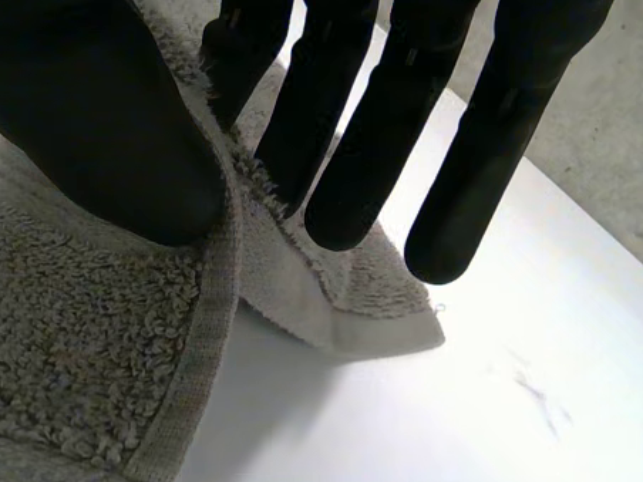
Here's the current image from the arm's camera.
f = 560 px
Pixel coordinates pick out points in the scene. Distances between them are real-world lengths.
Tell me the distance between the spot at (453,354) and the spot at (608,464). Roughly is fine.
Approx. 9 centimeters.
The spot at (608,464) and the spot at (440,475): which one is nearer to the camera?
The spot at (440,475).
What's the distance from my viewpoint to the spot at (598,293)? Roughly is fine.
Approx. 43 centimeters.
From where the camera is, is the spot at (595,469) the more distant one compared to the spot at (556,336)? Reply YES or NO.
NO.
